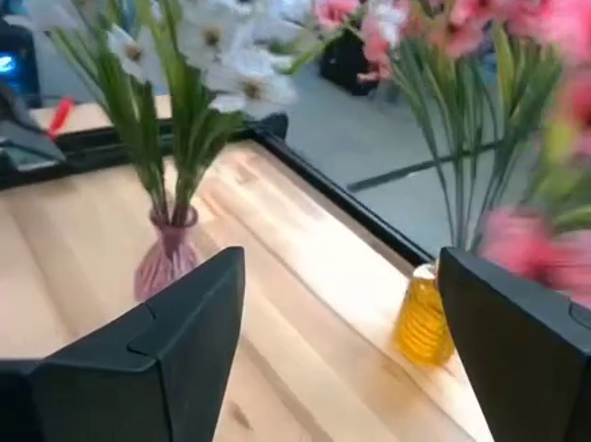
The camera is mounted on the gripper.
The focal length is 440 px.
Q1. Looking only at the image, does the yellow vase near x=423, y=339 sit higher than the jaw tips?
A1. Nope.

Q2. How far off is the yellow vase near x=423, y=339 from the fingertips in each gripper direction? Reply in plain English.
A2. 92 mm right, 211 mm down and 236 mm forward in the gripper frame.

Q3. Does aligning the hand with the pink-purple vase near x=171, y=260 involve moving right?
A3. Nope.

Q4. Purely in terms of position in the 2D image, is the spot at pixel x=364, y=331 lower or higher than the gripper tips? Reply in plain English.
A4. The spot at pixel x=364, y=331 is lower in the 2D image.

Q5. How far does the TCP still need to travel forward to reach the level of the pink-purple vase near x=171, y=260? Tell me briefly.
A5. 226 mm along the approach axis.

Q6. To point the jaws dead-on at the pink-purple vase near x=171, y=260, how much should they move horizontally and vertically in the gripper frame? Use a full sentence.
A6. It's 128 mm left and 123 mm down in the gripper's frame.

